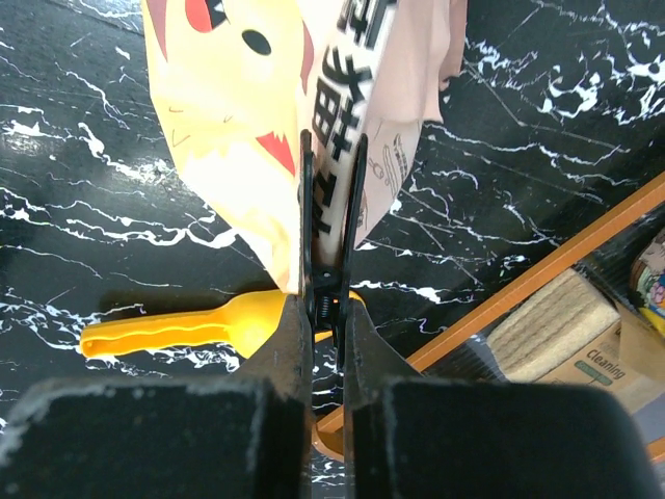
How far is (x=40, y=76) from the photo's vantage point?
0.238m

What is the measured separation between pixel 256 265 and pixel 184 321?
0.247 ft

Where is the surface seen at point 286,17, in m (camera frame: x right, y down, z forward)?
(-0.018, -0.083, 0.141)

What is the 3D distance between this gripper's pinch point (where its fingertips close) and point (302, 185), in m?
0.051

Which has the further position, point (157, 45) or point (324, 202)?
point (157, 45)

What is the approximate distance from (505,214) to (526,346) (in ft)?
0.366

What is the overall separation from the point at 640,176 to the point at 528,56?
14.9cm

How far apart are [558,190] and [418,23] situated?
0.746 ft

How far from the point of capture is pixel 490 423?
0.105ft

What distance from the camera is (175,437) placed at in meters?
0.031

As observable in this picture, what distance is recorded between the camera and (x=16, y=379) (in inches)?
14.59

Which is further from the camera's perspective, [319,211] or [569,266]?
[569,266]

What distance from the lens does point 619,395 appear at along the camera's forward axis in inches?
1.31

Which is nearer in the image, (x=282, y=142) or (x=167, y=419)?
(x=167, y=419)

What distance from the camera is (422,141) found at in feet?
0.941

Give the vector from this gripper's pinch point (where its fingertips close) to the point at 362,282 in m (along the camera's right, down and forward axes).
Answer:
(0.024, 0.005, 0.202)

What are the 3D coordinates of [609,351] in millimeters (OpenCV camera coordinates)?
(220, 79, 325)

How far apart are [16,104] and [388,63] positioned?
236mm

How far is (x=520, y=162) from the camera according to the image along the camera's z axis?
0.304 metres

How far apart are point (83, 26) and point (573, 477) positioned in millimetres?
292

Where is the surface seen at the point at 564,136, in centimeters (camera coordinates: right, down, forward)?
(16.8, -8.6, 29.7)

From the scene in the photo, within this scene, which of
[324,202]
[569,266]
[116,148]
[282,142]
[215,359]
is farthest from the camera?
[215,359]

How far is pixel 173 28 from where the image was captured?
0.165 metres

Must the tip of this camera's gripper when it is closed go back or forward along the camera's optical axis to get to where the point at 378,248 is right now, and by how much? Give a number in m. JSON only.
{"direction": "forward", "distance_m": 0.185}

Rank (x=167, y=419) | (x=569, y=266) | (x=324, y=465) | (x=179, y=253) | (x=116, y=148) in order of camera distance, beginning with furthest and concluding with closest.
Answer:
1. (x=324, y=465)
2. (x=569, y=266)
3. (x=179, y=253)
4. (x=116, y=148)
5. (x=167, y=419)

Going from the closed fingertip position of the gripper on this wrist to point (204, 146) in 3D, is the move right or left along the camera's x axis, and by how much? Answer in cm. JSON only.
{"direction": "left", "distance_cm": 5.7}

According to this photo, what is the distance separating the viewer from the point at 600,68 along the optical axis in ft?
0.891
